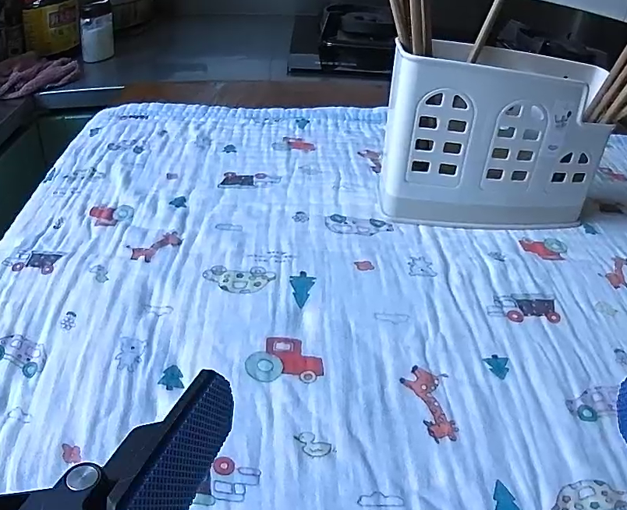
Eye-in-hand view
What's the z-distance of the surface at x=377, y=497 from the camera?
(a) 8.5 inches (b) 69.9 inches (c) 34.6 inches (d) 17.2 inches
a
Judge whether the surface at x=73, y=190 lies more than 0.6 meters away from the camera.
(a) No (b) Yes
a
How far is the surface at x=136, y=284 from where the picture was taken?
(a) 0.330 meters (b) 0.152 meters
a
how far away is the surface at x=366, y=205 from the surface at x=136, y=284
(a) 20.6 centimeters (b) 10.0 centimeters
a
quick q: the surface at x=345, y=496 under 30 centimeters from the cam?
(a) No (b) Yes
b
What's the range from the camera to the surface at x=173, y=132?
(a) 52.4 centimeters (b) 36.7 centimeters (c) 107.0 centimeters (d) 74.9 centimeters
a
